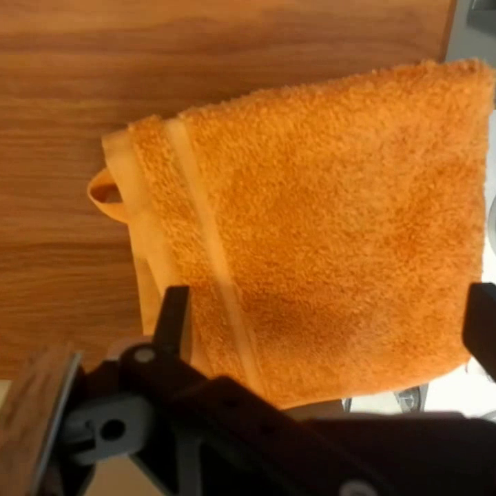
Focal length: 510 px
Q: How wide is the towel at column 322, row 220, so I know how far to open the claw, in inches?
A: Roughly 7.3 in.
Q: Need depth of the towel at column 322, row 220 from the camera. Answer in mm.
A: Roughly 252 mm.
